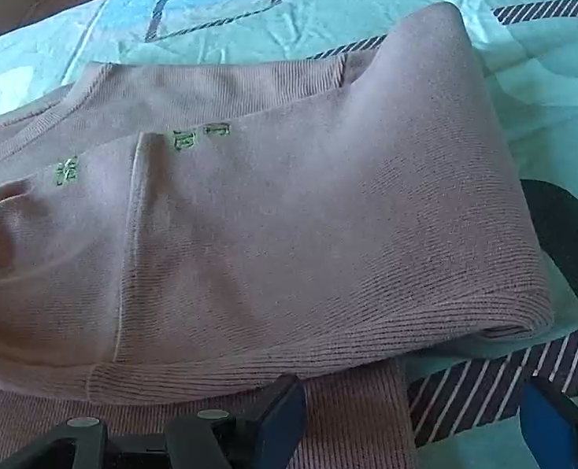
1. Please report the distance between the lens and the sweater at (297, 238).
about 18.9 cm
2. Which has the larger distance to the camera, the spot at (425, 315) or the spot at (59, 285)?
the spot at (59, 285)
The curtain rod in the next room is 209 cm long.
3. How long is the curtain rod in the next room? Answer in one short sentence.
The curtain rod is 209 cm long.
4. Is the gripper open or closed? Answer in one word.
Open
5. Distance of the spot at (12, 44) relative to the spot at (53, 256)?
about 39.5 cm
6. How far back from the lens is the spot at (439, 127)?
about 21.1 cm
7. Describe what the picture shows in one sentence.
A partly folded, pinkish-brown ribbed garment with small green marks lies on a teal patterned cloth, with dark gripper parts at the bottom edge.
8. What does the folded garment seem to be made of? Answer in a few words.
Soft ribbed knit fabric
